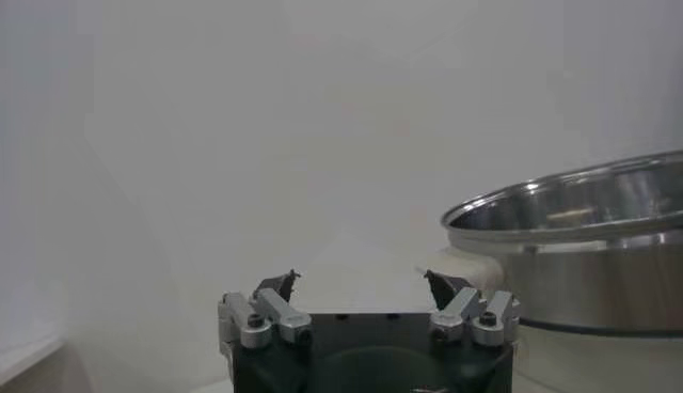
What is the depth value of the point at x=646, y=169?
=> about 39.5cm
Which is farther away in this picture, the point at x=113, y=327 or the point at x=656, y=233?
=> the point at x=113, y=327
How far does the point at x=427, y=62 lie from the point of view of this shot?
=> about 65.2cm
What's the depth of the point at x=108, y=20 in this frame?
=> about 58.0cm
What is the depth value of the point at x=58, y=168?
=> about 59.7cm
